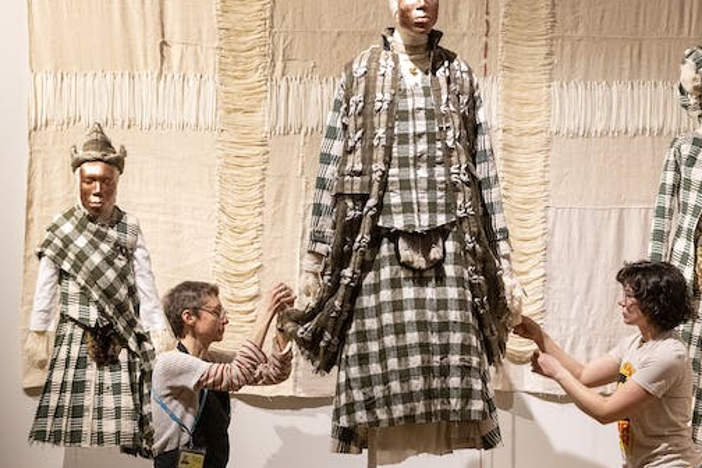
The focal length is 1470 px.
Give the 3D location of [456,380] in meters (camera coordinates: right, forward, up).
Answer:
(0.30, 4.11, -0.41)

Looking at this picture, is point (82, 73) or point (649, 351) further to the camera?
point (82, 73)

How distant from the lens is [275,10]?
5208 mm

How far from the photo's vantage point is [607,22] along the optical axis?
5351 millimetres

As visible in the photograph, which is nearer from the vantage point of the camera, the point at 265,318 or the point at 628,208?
the point at 265,318

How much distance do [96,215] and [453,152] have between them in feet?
3.96

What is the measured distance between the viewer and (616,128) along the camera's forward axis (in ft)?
17.5

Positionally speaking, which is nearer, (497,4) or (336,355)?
(336,355)

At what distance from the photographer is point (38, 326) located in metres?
4.63

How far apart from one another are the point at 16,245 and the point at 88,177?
2.06 ft

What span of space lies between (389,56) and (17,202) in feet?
5.14

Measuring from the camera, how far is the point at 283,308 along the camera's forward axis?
172 inches

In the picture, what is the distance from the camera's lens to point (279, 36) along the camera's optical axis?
5.21 meters

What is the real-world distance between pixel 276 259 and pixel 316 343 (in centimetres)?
99

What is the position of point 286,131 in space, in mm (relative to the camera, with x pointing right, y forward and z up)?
(-230, 5214, 364)

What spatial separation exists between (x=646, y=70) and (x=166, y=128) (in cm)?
176

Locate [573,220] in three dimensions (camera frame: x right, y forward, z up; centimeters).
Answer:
(81, 531, 5)

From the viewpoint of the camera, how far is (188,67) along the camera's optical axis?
5.19 meters

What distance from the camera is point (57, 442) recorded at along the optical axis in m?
4.58

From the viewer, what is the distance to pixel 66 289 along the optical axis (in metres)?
4.64

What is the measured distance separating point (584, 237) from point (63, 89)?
1930 millimetres
